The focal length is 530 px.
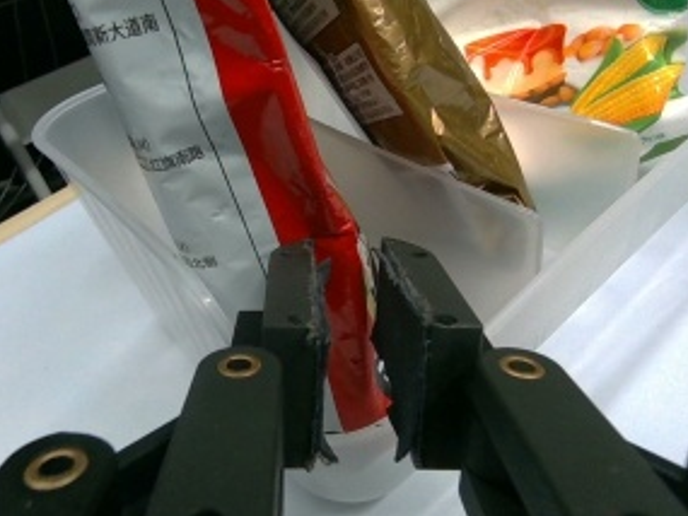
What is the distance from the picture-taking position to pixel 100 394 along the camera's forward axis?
0.192 m

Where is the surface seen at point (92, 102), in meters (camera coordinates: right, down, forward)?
(-0.083, -0.052, 0.166)

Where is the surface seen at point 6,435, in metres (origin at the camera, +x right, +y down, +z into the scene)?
(-0.125, 0.066, 0.183)

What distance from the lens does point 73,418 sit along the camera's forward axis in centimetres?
18.6

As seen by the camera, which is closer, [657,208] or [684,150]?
[684,150]

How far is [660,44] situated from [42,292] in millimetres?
271

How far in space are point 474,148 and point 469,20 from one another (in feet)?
0.280

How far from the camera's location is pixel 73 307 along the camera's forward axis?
0.229m

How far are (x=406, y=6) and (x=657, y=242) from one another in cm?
15.0

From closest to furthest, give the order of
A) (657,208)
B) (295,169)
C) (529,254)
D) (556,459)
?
(556,459), (295,169), (529,254), (657,208)

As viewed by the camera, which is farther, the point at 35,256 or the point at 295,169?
the point at 35,256

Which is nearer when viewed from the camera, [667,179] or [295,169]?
[295,169]

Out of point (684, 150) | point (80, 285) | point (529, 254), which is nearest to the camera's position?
point (529, 254)

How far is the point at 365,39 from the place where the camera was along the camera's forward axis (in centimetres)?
13.6

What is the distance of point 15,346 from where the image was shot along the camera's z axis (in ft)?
0.706

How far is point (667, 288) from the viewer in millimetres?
202

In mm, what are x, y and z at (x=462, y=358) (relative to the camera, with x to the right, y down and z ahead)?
(16, 14, 74)

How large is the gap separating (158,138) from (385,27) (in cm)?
8.5

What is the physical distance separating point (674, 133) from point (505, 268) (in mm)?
85

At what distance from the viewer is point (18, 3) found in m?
1.283

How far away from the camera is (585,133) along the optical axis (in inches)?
6.81

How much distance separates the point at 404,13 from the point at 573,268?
0.284 ft

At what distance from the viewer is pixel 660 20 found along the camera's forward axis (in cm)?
18.3
